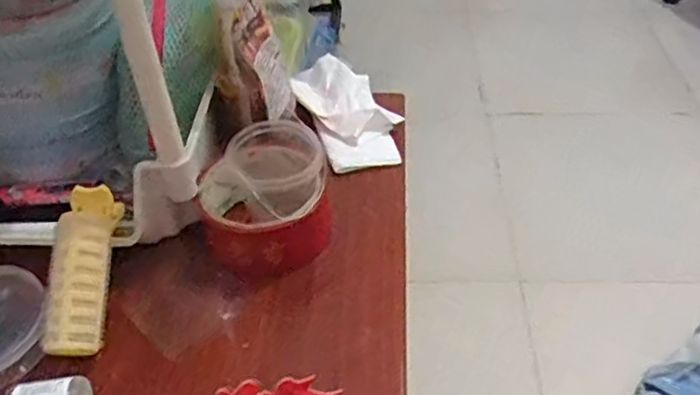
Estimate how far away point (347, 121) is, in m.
0.54
